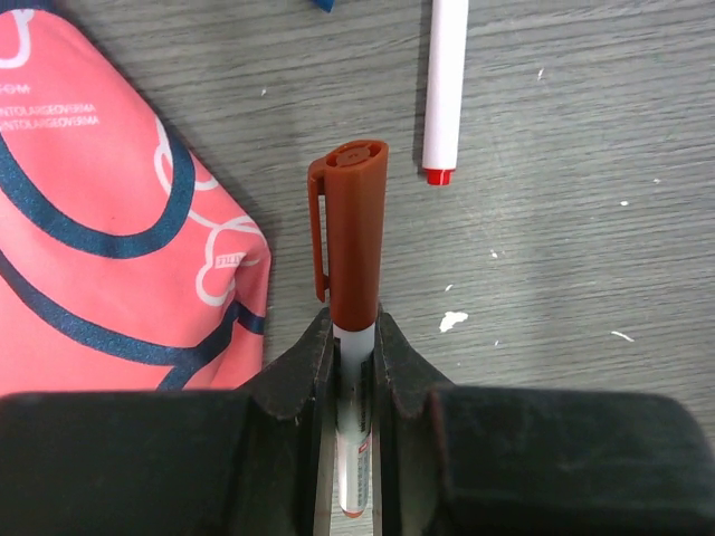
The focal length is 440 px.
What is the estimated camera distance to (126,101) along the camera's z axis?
11.4cm

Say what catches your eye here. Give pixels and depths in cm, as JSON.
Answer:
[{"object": "dark red cap", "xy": [358, 235], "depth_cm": 8.3}, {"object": "white-barrelled pen", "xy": [354, 385], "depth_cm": 10.8}, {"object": "table", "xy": [581, 223], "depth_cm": 14.3}, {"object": "pink cloth", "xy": [112, 223], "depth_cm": 11.1}]

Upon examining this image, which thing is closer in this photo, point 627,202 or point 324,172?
point 324,172

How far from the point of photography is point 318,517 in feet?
0.29

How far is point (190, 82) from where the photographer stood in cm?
12.3

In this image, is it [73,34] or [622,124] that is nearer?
[73,34]

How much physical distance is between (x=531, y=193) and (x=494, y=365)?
64 mm

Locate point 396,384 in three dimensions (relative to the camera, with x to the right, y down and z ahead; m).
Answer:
(0.007, 0.022, 0.084)

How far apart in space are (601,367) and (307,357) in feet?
0.40

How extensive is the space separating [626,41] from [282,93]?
0.10 m

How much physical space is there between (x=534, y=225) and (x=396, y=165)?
50 millimetres

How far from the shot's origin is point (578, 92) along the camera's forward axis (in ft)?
0.42

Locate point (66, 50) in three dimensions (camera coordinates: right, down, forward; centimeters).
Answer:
(-7.1, -5.4, 10.6)

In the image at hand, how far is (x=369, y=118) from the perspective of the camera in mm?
128

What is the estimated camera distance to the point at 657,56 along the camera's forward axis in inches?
4.95

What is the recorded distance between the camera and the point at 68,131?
10.5 cm

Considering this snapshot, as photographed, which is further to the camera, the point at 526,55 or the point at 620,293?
the point at 620,293

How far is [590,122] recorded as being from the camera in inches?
5.18
